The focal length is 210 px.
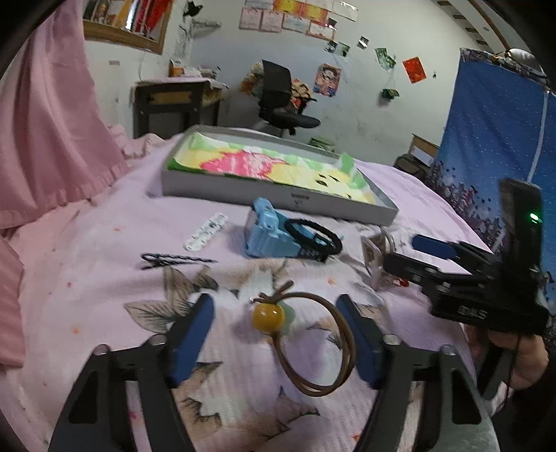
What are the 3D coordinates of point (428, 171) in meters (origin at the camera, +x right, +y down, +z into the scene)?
(1.188, -0.545, 1.277)

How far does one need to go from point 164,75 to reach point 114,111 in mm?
717

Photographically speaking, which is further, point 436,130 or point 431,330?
point 436,130

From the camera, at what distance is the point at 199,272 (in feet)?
0.434

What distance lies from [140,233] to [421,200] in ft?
2.158

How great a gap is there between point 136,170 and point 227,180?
187 millimetres

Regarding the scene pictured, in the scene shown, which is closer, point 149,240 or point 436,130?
point 149,240

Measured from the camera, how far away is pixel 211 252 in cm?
16.4

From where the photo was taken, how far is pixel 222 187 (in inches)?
8.98

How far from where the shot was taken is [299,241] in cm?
16.4

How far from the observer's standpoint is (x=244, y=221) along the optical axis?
0.214 metres

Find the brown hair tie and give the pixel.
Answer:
(315, 342)

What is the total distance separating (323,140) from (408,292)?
86.52 inches

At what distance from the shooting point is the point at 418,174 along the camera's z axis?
4.286ft

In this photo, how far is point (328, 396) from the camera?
0.095m

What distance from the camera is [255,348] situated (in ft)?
0.362

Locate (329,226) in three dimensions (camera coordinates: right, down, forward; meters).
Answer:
(0.066, -0.019, 0.250)

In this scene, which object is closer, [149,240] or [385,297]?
[149,240]
